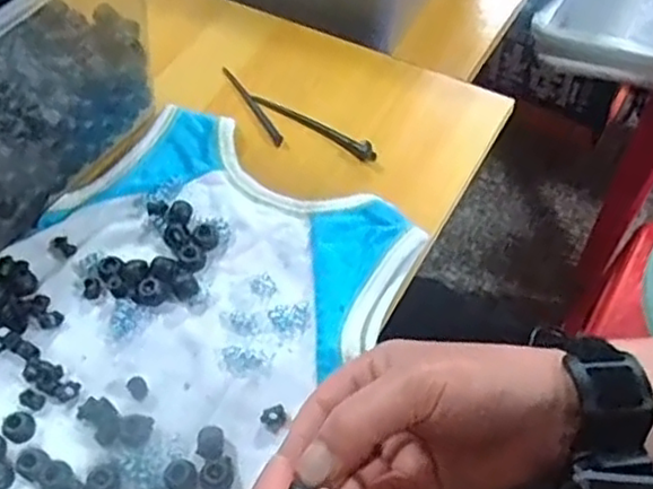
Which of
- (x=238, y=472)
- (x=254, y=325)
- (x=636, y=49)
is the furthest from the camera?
(x=636, y=49)

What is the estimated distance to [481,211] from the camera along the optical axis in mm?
1091

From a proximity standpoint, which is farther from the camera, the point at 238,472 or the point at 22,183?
the point at 22,183

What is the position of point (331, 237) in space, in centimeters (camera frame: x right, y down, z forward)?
(0.3, -0.4, 43.5)

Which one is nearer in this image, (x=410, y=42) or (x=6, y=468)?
(x=6, y=468)

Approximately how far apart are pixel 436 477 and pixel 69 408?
0.623 feet

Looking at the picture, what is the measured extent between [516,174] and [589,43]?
39.3 cm

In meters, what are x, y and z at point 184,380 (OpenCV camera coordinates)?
(-0.074, 0.071, 0.390)

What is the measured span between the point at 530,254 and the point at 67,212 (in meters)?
0.734

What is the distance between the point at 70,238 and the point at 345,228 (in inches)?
6.38

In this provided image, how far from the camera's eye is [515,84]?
110.9 centimetres

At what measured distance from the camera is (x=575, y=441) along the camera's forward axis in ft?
1.060

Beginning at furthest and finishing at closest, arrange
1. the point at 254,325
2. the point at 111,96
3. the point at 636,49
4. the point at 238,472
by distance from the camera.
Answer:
the point at 636,49, the point at 111,96, the point at 254,325, the point at 238,472

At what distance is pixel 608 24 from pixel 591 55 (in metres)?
0.044

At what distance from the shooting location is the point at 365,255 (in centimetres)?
42.6

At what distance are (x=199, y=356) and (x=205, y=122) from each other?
16.5cm

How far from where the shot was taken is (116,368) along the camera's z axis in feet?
1.292

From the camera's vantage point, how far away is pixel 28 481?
362 millimetres

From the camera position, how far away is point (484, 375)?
320 millimetres

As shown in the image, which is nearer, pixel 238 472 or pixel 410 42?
pixel 238 472

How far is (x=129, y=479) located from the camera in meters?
0.359

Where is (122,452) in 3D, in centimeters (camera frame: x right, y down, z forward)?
(-10.1, 10.3, 36.6)

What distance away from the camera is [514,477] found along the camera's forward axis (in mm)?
328
